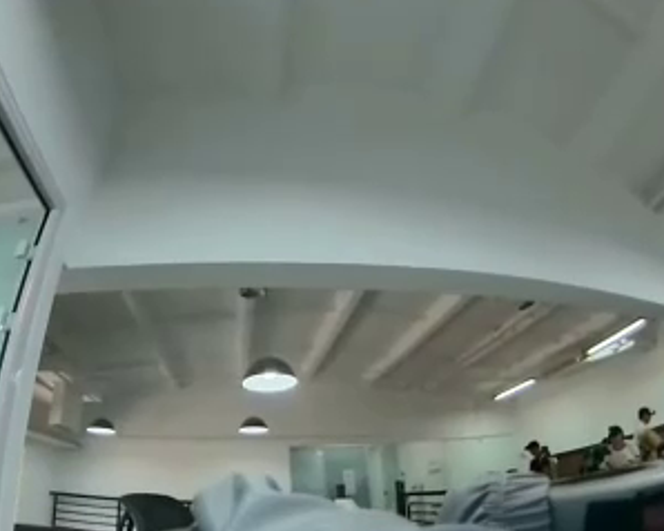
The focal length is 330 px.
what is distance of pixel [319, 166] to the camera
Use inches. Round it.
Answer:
77 inches
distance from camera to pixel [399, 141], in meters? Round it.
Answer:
2.24 meters
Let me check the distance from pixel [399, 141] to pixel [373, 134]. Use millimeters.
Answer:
171 millimeters
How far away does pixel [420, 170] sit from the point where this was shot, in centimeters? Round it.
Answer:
212 centimeters
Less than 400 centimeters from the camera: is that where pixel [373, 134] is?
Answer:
Yes
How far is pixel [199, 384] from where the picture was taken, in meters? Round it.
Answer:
5.76 meters
